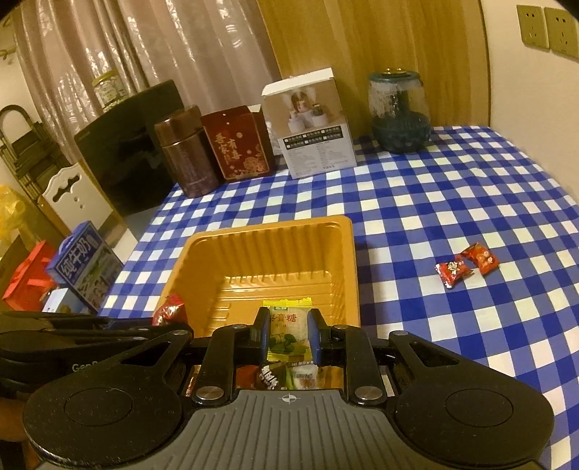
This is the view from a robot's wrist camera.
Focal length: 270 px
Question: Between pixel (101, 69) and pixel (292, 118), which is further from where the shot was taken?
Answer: pixel (101, 69)

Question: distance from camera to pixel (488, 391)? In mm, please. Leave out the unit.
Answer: 47

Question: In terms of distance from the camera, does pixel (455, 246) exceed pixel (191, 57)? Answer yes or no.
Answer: No

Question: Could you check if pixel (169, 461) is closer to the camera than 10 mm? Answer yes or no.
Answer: No

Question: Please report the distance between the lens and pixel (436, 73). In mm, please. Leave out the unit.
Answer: 453

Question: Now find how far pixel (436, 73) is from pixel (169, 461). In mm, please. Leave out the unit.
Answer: 711

